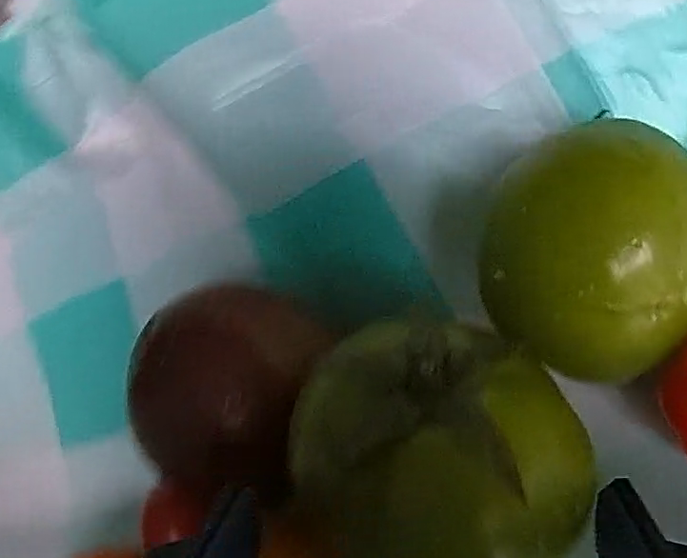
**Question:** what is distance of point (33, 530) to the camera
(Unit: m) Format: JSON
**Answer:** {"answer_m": 0.198}

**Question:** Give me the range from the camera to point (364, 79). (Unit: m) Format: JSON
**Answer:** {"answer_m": 0.163}

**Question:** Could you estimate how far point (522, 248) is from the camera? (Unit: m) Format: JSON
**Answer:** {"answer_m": 0.115}

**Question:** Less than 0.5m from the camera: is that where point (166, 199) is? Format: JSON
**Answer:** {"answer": true}

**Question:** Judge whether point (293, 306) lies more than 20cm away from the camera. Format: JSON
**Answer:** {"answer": false}

